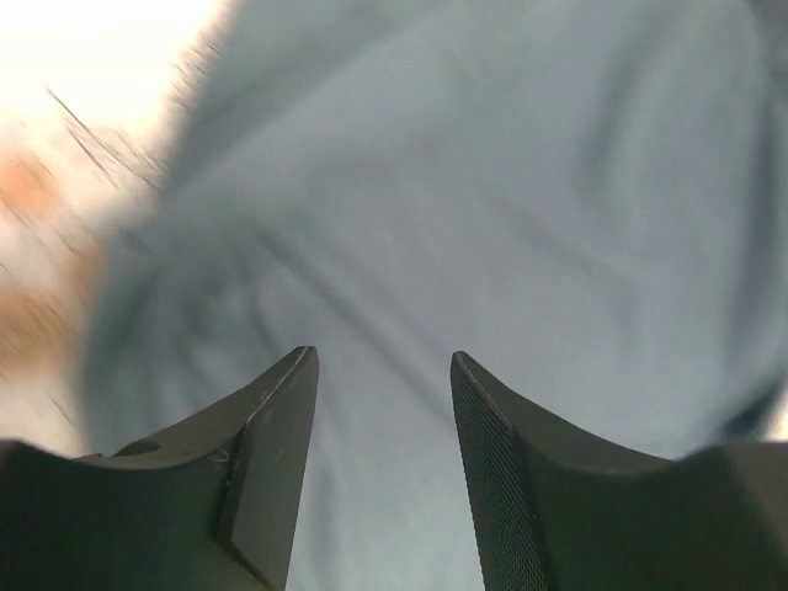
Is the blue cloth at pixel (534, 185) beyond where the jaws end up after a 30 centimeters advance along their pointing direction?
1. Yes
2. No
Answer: 2.
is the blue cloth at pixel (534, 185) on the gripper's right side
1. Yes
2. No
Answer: 1.
